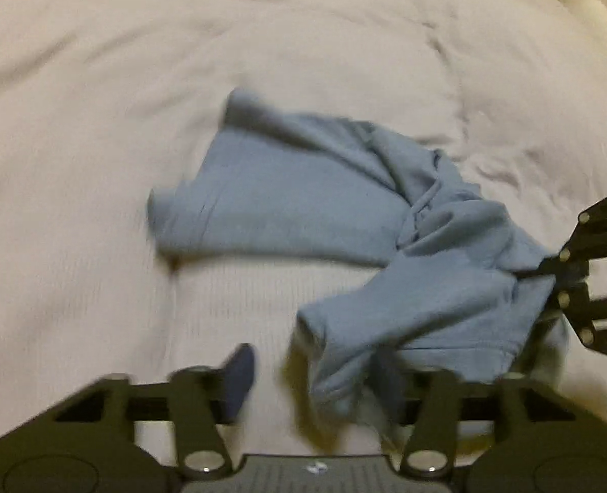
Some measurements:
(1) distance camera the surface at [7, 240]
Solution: Roughly 7in.
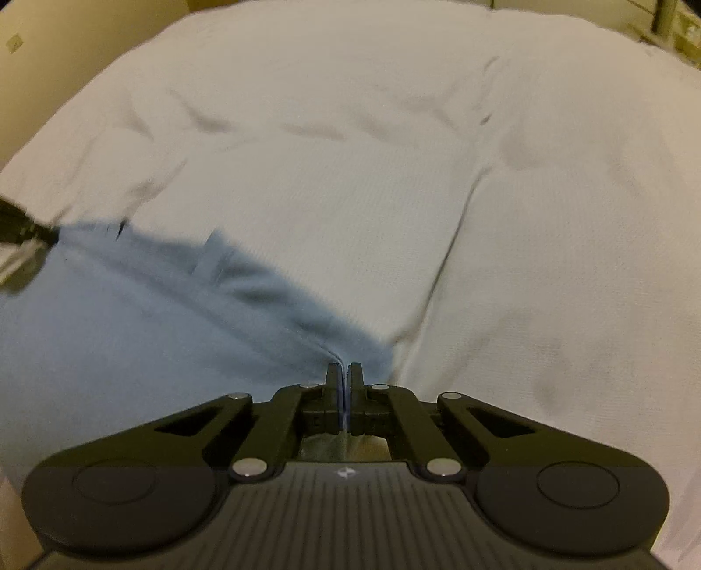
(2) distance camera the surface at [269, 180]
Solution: Roughly 12in.
